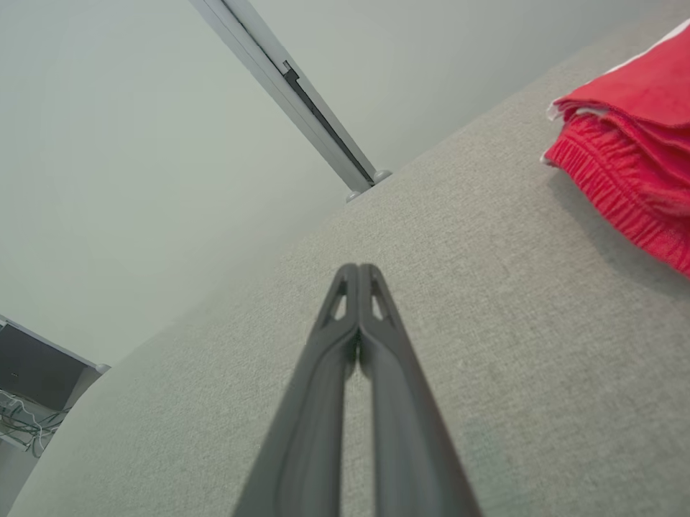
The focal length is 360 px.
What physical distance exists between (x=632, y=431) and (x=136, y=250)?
88.8 cm

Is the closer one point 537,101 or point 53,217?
point 537,101

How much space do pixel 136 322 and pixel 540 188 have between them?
1.018 m

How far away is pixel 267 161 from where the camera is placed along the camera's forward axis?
2.217 feet

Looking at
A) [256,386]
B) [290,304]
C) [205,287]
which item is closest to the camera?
[256,386]

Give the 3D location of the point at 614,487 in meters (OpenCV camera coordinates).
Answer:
(0.093, 0.080, 0.114)

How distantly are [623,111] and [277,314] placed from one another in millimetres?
281

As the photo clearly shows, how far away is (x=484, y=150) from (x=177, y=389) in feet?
1.207

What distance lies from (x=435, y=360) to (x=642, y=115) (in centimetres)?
14.1

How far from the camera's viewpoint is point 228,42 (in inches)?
21.78

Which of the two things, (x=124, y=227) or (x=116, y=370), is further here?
(x=124, y=227)

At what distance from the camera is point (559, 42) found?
1.792ft

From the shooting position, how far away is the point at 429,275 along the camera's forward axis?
230mm

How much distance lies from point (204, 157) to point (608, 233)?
660 mm

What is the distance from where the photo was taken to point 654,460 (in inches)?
4.37

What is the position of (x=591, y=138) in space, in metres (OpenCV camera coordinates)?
(0.111, -0.054, 0.150)

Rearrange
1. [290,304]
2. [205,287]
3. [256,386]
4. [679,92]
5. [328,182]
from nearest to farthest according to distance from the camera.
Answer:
[679,92] < [256,386] < [290,304] < [328,182] < [205,287]

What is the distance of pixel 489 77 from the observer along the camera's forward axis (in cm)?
58.5

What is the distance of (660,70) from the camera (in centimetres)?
14.1

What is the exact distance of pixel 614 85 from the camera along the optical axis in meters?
0.153

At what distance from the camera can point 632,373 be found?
0.424 feet

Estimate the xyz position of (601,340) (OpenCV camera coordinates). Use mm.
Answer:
(109, 35, 143)

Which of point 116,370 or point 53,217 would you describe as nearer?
point 116,370
